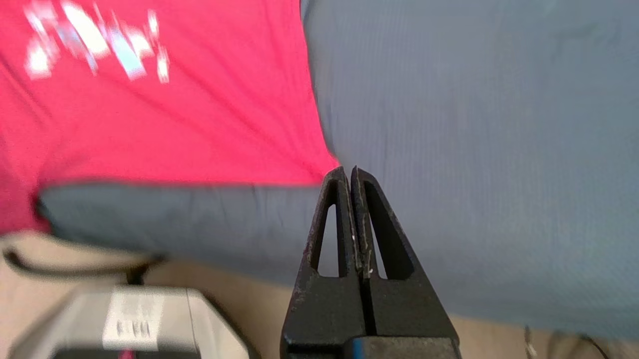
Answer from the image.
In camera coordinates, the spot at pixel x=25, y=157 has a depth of 37.3 cm.
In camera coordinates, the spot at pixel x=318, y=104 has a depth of 39.4 cm.
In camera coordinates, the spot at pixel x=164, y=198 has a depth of 39.0 cm.
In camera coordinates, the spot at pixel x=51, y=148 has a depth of 37.2 cm.
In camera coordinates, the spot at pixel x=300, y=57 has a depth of 40.3 cm.
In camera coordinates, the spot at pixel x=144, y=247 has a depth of 43.6 cm.
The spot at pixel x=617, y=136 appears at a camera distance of 40.5 cm.
